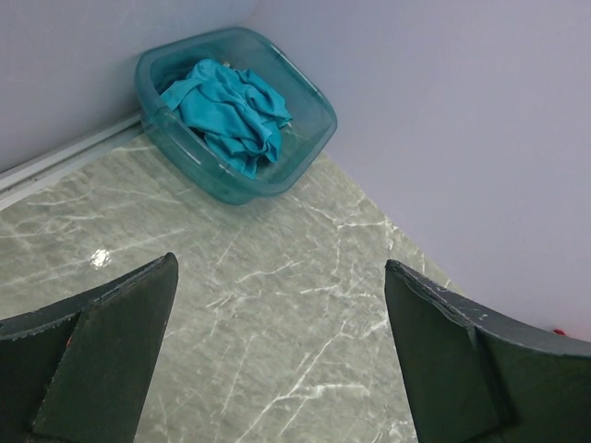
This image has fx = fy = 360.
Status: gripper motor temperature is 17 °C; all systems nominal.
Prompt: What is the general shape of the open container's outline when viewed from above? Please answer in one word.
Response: Rectangular

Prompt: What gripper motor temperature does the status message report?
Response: The reported gripper motor temperature is 17 °C.

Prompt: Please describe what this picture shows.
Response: A translucent teal bin holding a crumpled teal cloth stands in a corner on a marble-patterned surface, with two dark gripper fingers visible in the foreground.

Prompt: Quick one: depth of the point at (576, 163)? (in millimetres) Return JSON.
Response: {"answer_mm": 611}

Prompt: What's the range from the camera to the point at (515, 161)? (in millimetres) Return JSON.
Response: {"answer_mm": 643}

Prompt: Quick one: depth of the teal t-shirt at (227, 112)? (in millimetres) Return JSON.
Response: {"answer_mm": 555}

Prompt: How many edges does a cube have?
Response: A cube has twelve edges.

Prompt: In this photo, does the point at (557, 93) lie less than 900 millimeters from the point the shot was taken from? Return JSON.
Response: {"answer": true}

